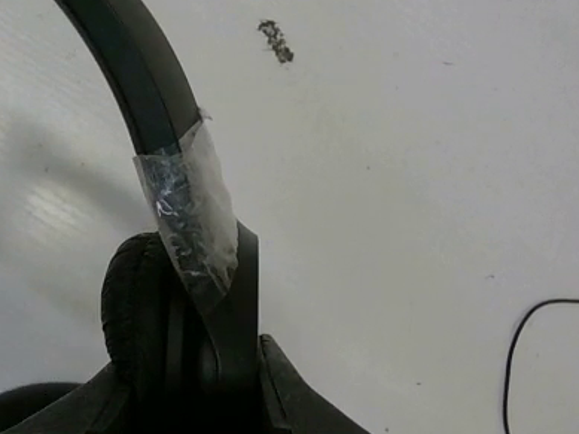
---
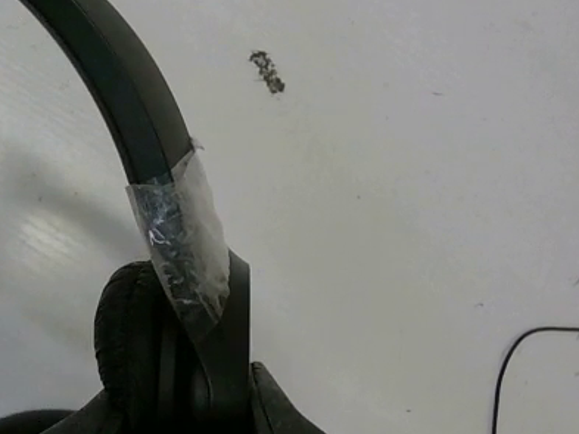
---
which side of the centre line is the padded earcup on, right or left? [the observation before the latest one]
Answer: left
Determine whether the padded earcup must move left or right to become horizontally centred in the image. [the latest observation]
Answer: right
